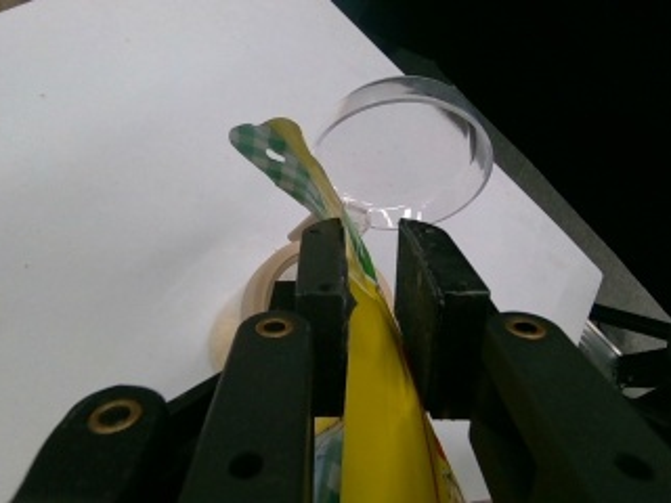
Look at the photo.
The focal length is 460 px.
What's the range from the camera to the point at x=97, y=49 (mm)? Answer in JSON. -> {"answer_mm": 319}
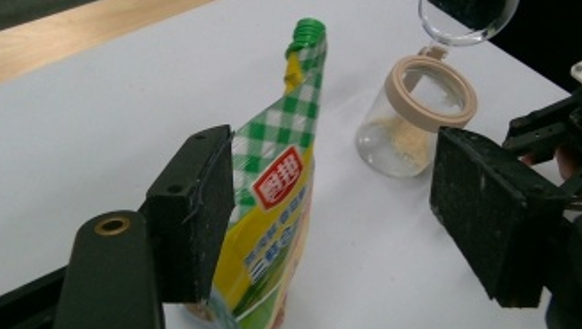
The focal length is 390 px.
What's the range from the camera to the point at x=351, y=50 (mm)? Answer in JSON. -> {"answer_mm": 481}
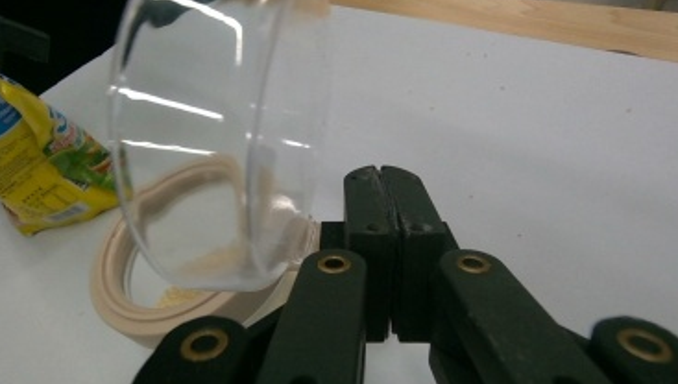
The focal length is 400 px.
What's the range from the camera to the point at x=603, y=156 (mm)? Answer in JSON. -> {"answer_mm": 229}
